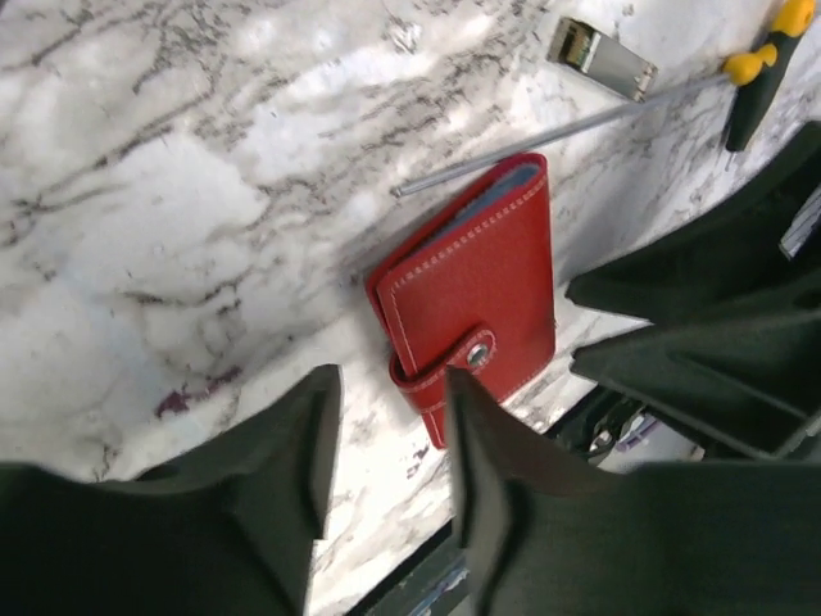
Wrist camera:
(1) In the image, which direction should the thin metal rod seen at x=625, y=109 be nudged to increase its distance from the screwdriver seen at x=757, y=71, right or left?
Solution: left
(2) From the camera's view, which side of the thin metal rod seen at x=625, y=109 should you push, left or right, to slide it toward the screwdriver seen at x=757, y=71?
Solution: left
